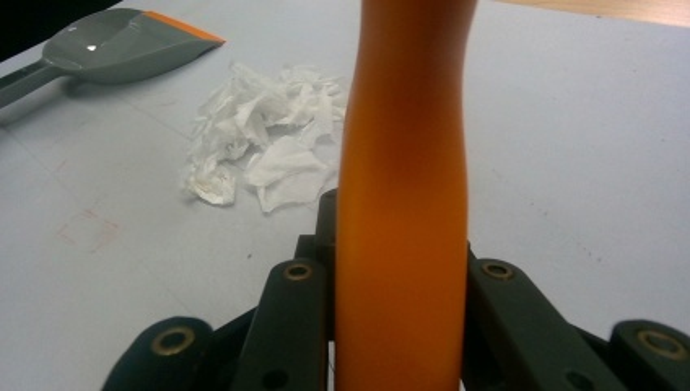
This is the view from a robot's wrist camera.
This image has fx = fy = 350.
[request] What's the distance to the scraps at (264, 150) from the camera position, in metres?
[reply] 0.260
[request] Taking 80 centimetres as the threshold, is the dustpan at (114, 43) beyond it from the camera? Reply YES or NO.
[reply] NO.
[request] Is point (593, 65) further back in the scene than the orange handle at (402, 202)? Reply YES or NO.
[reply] YES.
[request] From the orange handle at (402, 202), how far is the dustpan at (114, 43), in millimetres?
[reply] 479
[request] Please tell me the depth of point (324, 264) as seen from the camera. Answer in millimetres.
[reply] 82
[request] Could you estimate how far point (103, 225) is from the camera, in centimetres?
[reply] 24.9
